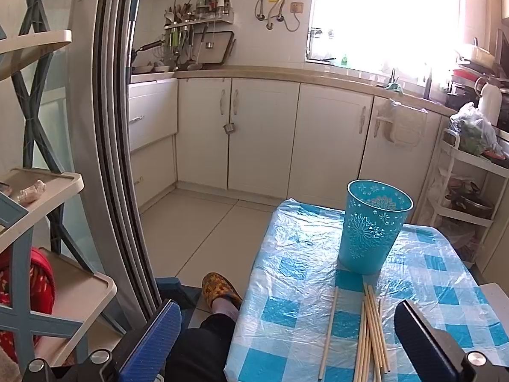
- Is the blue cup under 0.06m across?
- No
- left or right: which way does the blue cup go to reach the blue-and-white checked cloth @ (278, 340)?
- Left
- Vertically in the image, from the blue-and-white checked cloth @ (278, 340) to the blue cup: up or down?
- Up
